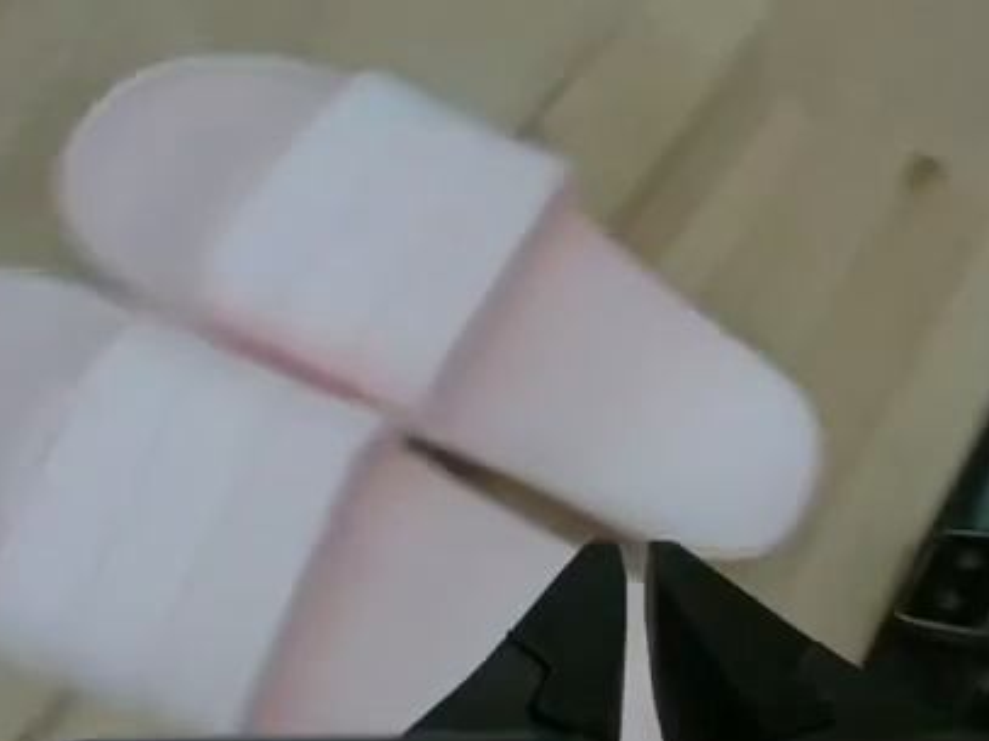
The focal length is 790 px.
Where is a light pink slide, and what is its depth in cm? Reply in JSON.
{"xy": [365, 239], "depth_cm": 21.6}
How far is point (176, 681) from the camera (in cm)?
19.0
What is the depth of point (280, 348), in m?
0.218
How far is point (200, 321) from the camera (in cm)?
22.1
